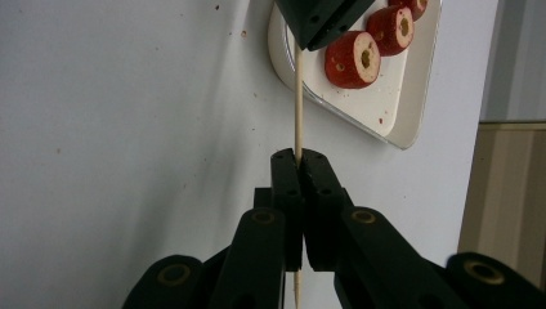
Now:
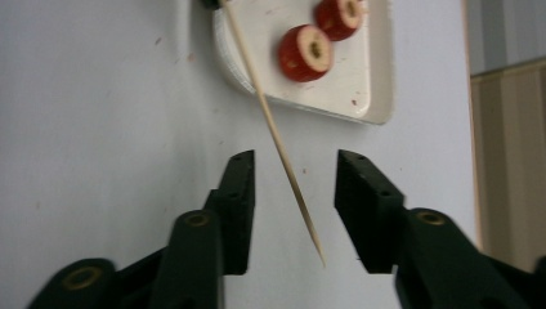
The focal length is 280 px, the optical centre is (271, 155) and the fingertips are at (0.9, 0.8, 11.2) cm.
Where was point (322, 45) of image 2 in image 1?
[371, 56]
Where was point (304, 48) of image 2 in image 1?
[357, 54]
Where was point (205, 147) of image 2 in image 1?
[237, 129]
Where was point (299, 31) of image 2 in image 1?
[357, 35]
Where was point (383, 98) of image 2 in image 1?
[407, 123]
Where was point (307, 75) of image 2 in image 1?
[350, 82]
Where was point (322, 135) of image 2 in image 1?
[344, 146]
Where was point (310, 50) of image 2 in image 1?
[361, 58]
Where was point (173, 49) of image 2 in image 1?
[229, 20]
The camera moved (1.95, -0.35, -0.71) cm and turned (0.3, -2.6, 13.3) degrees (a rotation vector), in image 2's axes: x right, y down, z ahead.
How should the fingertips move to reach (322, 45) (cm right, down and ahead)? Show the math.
Match in image 1: (371, 56)
Lens distortion: small
Corrected for the turn = (371, 56) rotated by (-0.3, 2.6, -13.3) degrees = (359, 34)
Disparity in x = 359 - 322 = 37 px
Pixels from centre = 359 - 271 = 88 px
Depth = (focal length × move right - pixels from centre × move ahead) / disparity = (280 × 1.95 - 88 × (-0.71)) / 37 = (546 - (-62.48)) / 37 = 608.48 / 37 = 16.4 cm
Right of the camera = (x - centre x) × depth / focal length = (322 - 271) × 16.4 / 280 = 3.0 cm
Down from the camera = (y - centre y) × depth / focal length = (45 - 155) × 16.4 / 280 = -6.4 cm
From the fingertips = (right, down, depth) - fingertips = (3.0, -6.4, 16.4) - (0.9, 0.8, 11.2) = (2.1, -7.2, 5.2) cm
Would closing now pinch that exact spot? no
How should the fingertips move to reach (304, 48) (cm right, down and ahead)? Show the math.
Match in image 1: (357, 54)
Lens distortion: small
Corrected for the turn = (357, 54) rotated by (-0.3, 2.6, -13.3) degrees = (345, 36)
Disparity in x = 345 - 304 = 41 px
Pixels from centre = 345 - 271 = 74 px
Depth = (focal length × move right - pixels from centre × move ahead) / disparity = (280 × 1.95 - 74 × (-0.71)) / 41 = (546 - (-52.54)) / 41 = 598.54 / 41 = 14.6 cm
Right of the camera = (x - centre x) × depth / focal length = (304 - 271) × 14.6 / 280 = 1.7 cm
Down from the camera = (y - centre y) × depth / focal length = (48 - 155) × 14.6 / 280 = -5.6 cm
From the fingertips = (right, down, depth) - fingertips = (1.7, -5.6, 14.6) - (0.9, 0.8, 11.2) = (0.8, -6.4, 3.4) cm
Would closing now pinch that exact spot? no
